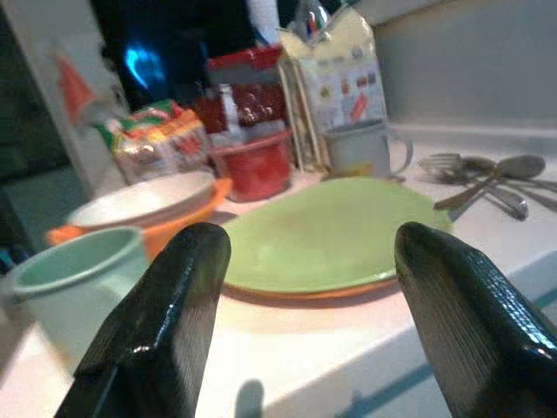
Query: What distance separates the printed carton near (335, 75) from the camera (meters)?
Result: Approximately 0.547 m.
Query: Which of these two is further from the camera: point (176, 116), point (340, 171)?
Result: Point (176, 116).
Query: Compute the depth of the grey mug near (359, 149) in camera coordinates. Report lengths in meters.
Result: Approximately 0.443 m.
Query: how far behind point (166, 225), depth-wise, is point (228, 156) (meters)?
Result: Approximately 0.173 m.
